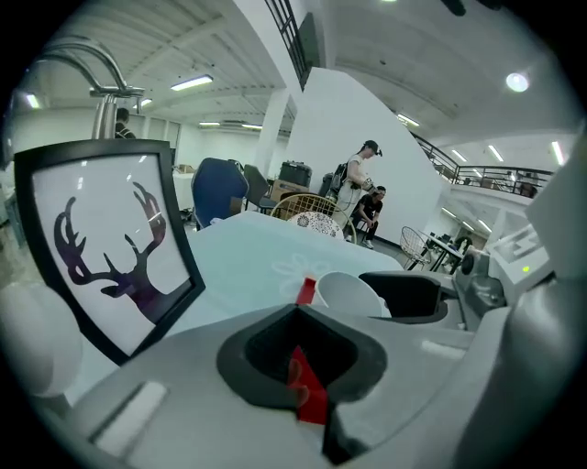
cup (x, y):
(354, 294)
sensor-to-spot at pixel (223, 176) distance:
0.888 m.
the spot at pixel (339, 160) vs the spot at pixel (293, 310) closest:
The spot at pixel (293, 310).
